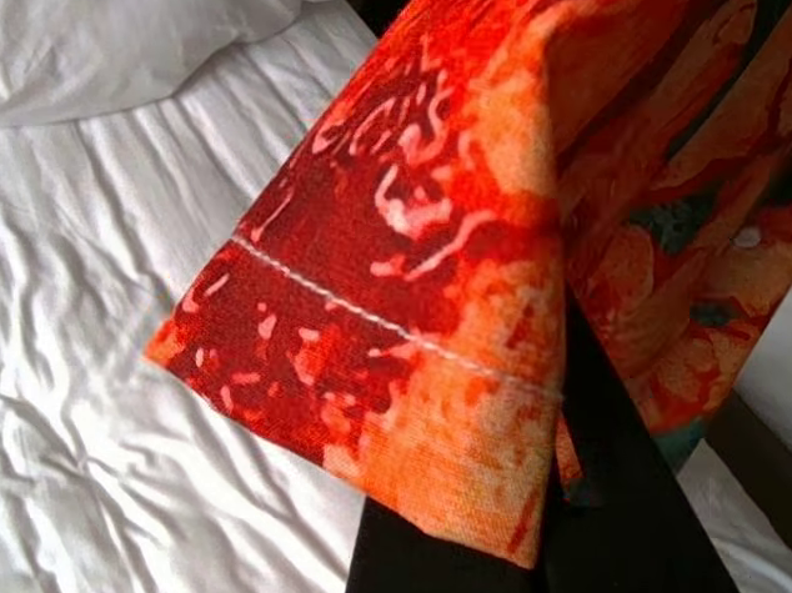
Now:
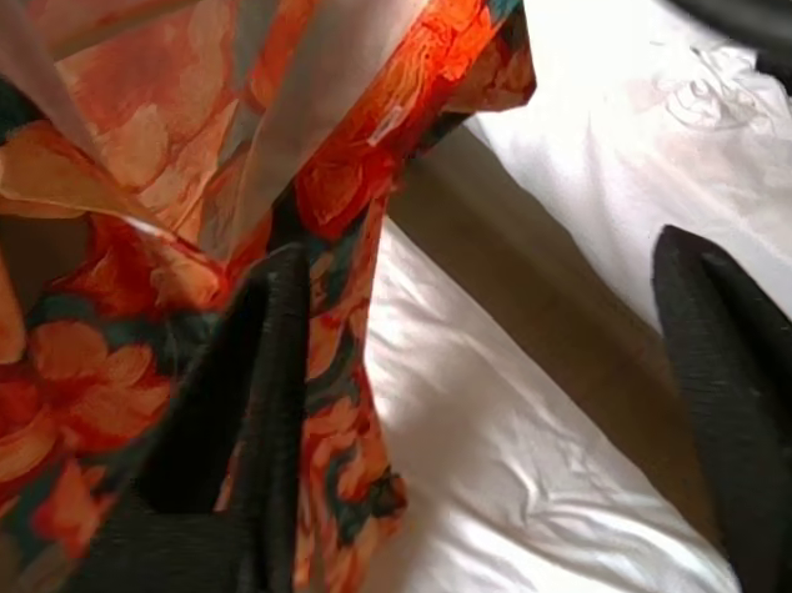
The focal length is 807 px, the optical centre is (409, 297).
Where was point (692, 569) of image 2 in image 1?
out of view
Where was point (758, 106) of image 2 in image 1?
out of view
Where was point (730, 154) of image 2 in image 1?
out of view
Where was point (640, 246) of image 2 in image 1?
hidden
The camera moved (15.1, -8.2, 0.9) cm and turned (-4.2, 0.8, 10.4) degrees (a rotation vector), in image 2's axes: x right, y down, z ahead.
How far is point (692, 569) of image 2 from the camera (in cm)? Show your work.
Same point in image 1: out of view, so can't triangulate
Depth: about 74.5 cm
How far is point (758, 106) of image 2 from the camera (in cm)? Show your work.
Same point in image 1: out of view, so can't triangulate
Depth: about 121.6 cm
